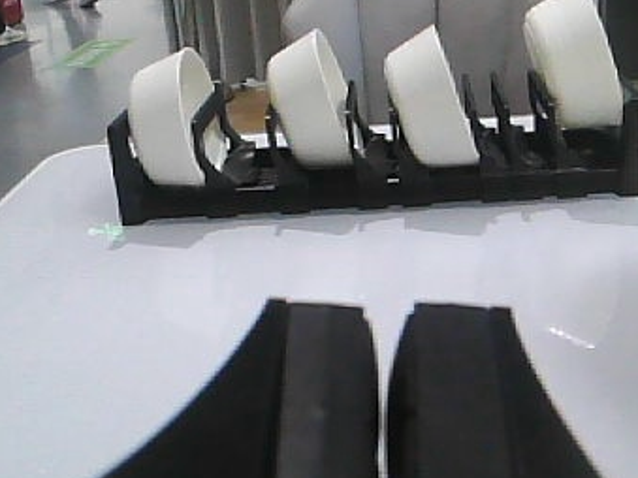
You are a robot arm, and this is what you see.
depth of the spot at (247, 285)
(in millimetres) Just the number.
620
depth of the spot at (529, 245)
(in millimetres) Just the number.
631
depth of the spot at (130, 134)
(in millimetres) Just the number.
718
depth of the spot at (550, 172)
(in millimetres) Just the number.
691
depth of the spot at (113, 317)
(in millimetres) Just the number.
597
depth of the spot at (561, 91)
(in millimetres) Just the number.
678
